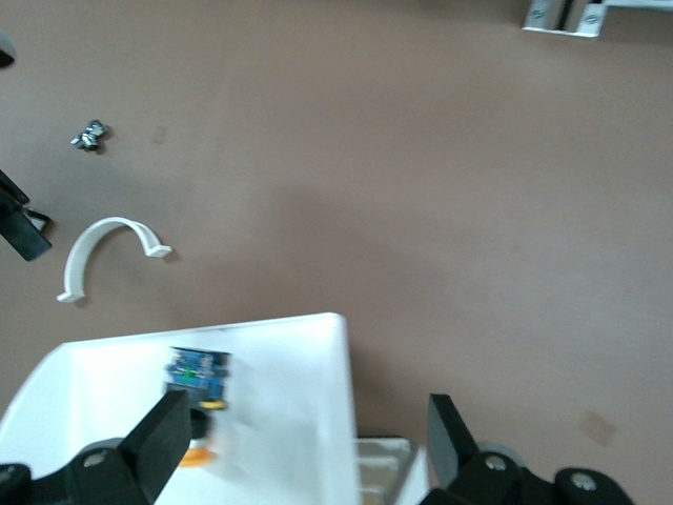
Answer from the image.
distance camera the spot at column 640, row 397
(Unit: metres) 0.400
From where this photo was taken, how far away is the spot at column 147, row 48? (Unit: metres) 0.674
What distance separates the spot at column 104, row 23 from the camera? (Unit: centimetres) 71.4
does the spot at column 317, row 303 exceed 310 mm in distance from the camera yes
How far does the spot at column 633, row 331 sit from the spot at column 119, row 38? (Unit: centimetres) 86.6
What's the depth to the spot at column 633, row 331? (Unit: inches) 16.2
